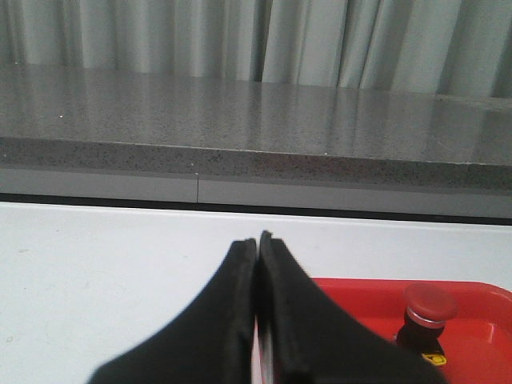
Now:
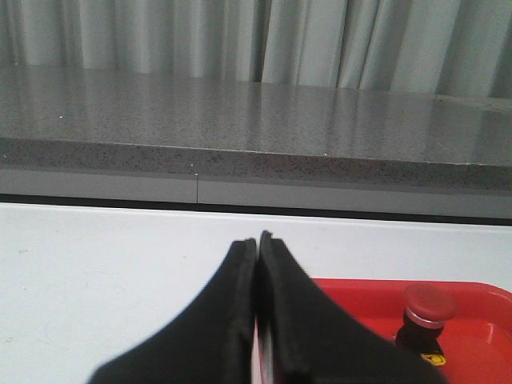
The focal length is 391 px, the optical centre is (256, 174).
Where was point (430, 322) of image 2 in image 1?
[431, 322]
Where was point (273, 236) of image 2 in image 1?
[273, 236]
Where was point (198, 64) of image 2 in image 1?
[199, 64]
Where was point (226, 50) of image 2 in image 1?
[226, 49]
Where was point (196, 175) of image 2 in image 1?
[196, 174]
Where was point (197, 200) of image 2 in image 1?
[197, 199]
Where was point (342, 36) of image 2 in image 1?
[343, 36]
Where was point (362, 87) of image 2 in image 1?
[362, 87]
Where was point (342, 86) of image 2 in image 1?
[342, 86]
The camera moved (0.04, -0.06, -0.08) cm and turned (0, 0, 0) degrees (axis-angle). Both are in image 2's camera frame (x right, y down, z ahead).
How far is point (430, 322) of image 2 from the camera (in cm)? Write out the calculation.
In image 1: (431, 322)
Lens distortion: small
Without the rotation = (431, 322) rotated by (0, 0, 0) degrees = (431, 322)
Disparity in x = 431 - 430 = 1 px, too small to triangulate
Depth ~ 29.2 cm
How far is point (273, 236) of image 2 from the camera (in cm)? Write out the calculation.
In image 1: (273, 236)
Lens distortion: small
Without the rotation = (273, 236) rotated by (0, 0, 0) degrees = (273, 236)
Disparity in x = 273 - 273 = 0 px, too small to triangulate
Depth ~ 52.2 cm
